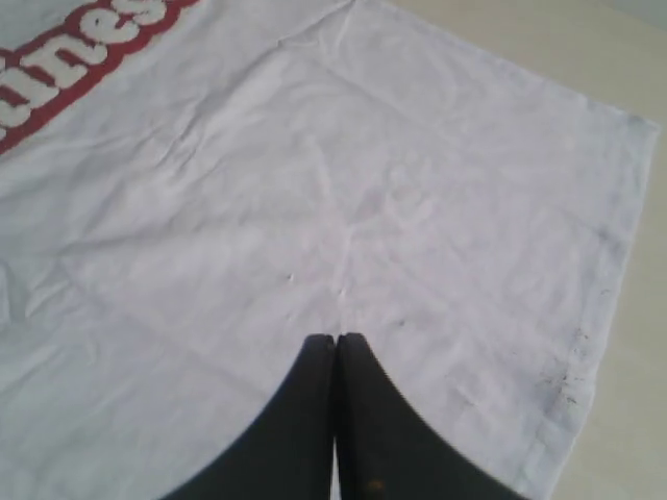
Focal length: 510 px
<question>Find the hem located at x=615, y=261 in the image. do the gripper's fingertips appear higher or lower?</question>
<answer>The gripper's fingertips are lower in the image.</answer>
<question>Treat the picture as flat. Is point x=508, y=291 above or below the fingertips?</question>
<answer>Point x=508, y=291 appears above the fingertips in the picture.</answer>
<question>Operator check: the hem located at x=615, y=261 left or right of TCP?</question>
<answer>Pretty sure it's right.</answer>
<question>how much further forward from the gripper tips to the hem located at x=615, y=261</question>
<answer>Approximately 232 mm.</answer>
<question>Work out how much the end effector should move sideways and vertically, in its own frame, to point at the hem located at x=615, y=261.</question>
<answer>It's 201 mm to the right and 74 mm down.</answer>
